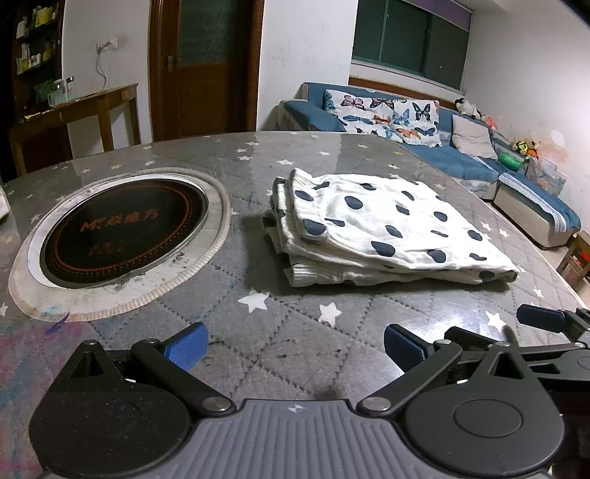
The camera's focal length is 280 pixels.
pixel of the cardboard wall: Cardboard wall not visible
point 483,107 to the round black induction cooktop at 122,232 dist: 390 centimetres
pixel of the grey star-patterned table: 280,332
